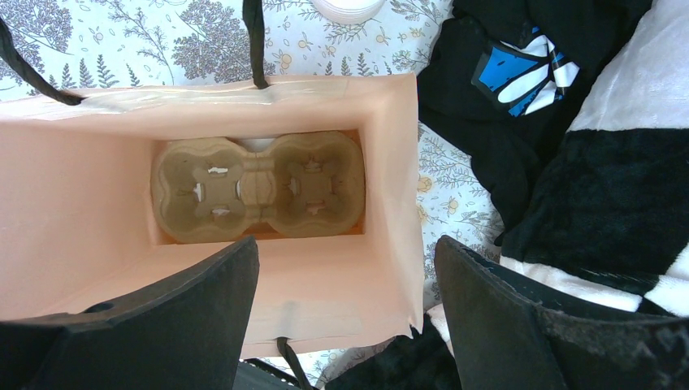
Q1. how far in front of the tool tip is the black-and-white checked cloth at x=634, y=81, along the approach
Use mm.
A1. about 203 mm

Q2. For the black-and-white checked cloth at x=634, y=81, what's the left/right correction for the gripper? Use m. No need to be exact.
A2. 0.26 m right

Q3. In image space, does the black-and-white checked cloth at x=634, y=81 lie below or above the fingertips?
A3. above

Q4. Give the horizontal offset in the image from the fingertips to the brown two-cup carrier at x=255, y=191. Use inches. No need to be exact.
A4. 4 in left

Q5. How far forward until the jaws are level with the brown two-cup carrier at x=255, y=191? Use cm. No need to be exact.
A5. about 15 cm

